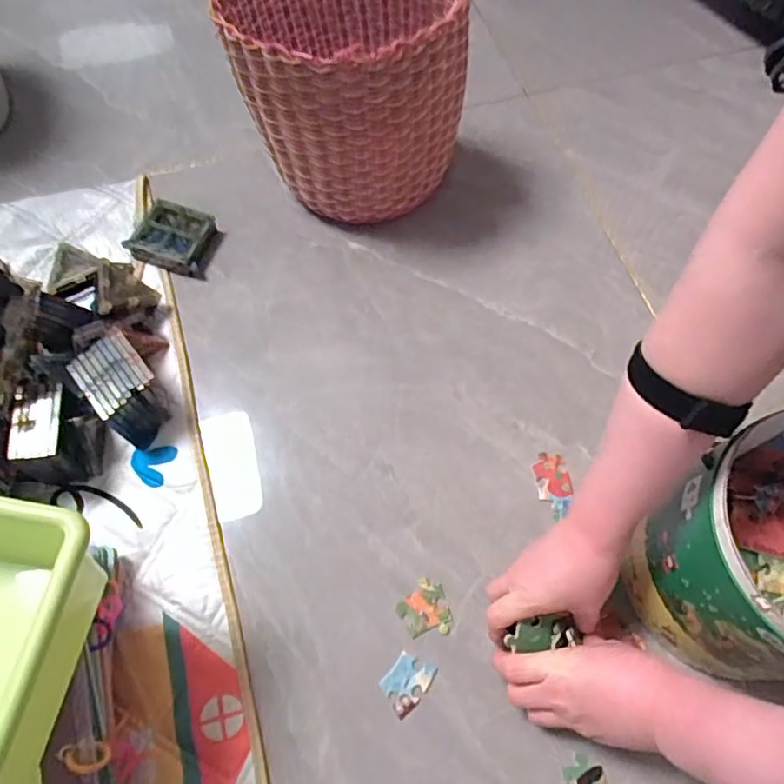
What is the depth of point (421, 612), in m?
0.513
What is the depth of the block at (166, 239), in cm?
67.6
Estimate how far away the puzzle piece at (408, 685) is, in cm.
49.1
